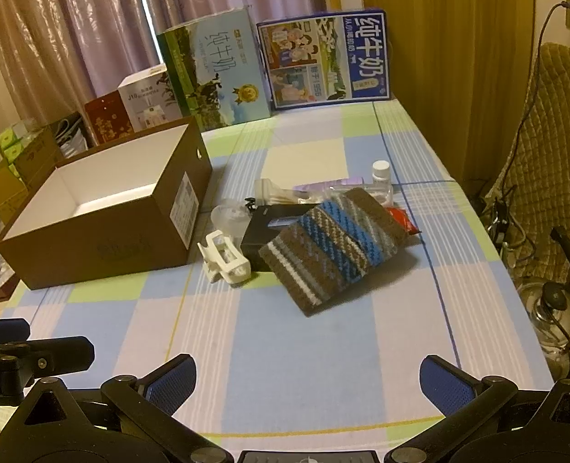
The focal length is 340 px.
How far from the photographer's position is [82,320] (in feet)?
1.334

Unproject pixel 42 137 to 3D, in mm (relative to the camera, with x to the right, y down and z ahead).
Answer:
(-1100, -461, 1227)

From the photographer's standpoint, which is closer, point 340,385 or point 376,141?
point 340,385

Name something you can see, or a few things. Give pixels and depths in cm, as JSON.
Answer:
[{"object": "knitted striped pouch", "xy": [335, 246], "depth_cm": 34.3}, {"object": "small white-capped bottle", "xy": [380, 173], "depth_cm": 46.1}, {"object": "black box", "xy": [263, 229], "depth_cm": 40.3}, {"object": "white hair clip", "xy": [225, 259], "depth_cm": 41.2}]

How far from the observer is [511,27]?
2.172ft

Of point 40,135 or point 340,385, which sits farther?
point 40,135

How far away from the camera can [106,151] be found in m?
0.585

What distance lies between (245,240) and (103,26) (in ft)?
5.422

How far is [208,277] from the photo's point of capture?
418 mm

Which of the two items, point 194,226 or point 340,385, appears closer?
point 340,385

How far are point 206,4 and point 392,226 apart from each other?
1.530 metres

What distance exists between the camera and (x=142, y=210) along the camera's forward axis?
0.386 meters

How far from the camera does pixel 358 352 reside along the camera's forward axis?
30.3 cm

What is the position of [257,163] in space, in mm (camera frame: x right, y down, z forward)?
(-51, -124, 616)

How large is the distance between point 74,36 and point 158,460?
6.463 ft

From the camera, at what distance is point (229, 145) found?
0.703 m

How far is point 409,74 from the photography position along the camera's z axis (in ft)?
2.608

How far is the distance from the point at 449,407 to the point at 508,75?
3.380 ft
